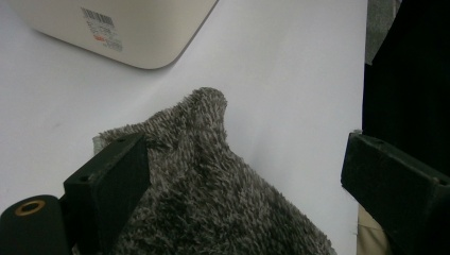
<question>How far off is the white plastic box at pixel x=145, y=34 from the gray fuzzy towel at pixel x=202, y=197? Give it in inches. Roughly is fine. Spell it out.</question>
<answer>Five inches.</answer>
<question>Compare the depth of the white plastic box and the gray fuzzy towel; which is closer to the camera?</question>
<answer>The gray fuzzy towel.</answer>
